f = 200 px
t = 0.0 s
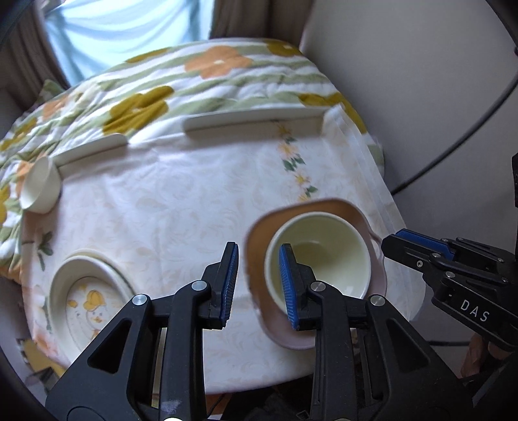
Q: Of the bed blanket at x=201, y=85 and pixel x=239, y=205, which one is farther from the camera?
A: The farther one is the bed blanket at x=201, y=85.
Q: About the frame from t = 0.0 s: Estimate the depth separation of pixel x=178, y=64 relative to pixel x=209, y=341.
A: About 503 millimetres.
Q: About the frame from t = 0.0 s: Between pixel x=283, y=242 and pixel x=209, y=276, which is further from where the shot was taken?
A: It's pixel x=283, y=242.
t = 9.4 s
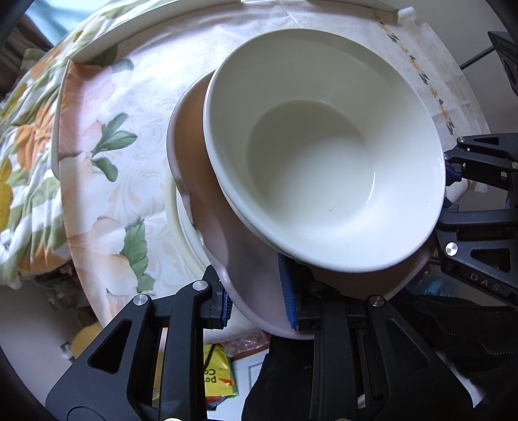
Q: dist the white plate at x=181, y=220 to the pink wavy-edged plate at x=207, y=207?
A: I'd say 92 millimetres.
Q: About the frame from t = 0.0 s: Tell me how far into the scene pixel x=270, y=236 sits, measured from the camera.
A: Its depth is about 187 millimetres.
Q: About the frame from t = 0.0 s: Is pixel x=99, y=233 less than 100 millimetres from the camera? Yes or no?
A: no
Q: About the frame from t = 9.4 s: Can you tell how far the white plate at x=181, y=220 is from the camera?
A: Its depth is about 156 millimetres.
